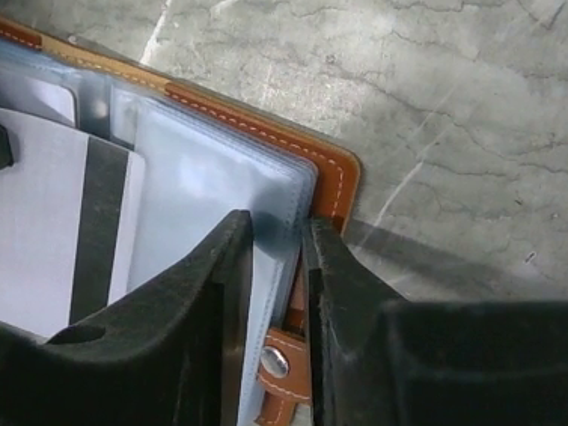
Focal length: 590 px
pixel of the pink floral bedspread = Pink floral bedspread not found.
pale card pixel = (x=33, y=232)
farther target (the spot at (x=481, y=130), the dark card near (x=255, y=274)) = Can't see any dark card.
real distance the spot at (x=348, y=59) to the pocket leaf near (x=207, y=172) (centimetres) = 5.0
